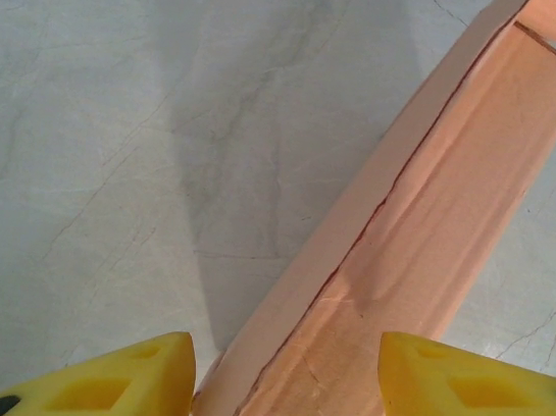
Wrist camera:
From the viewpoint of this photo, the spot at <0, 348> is 186mm away.
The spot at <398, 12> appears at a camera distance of 251mm.
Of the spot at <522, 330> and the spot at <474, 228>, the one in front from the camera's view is the spot at <474, 228>.
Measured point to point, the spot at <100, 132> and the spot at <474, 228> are 191mm apart.
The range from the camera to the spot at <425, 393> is 66mm.
